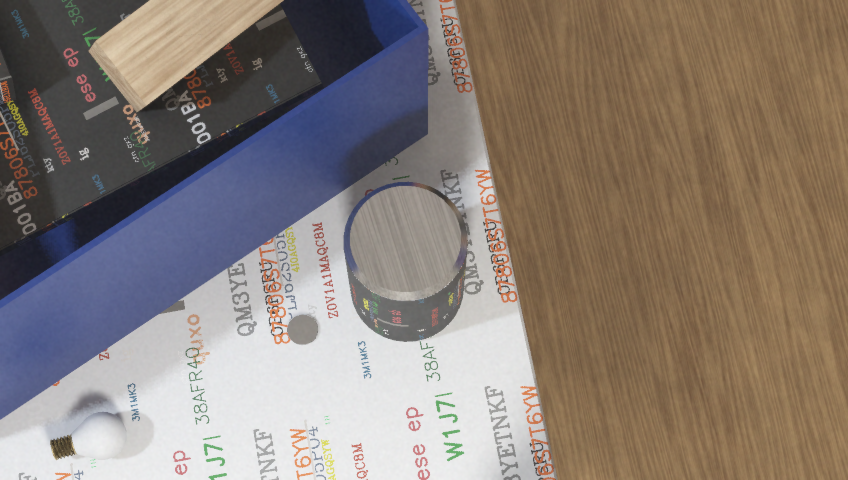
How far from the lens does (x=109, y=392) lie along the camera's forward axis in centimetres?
105.8

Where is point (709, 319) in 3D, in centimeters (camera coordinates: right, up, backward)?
(32.3, -9.0, -186.0)

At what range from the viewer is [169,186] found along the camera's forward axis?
43.17 inches

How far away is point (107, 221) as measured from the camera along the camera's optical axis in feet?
3.574

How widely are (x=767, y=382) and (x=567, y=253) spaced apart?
26.6 cm

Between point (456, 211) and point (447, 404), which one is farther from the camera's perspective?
point (447, 404)

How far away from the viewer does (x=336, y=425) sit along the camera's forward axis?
1.052m

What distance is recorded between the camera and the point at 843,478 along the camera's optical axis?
1806 millimetres

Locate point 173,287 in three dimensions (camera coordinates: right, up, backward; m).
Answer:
(-0.159, -0.030, -1.048)

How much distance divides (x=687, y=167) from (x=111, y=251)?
1100 millimetres

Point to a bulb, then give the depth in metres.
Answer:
[93,438], 1.019 metres

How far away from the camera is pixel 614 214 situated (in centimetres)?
189.7

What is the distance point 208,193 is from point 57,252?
0.181 metres

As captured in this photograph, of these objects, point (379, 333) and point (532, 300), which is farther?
point (532, 300)

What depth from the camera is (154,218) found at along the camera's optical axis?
93.0 centimetres

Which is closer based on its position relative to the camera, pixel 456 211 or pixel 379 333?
pixel 456 211

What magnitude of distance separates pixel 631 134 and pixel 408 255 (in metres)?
0.998

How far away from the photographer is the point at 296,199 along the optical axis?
1054 mm
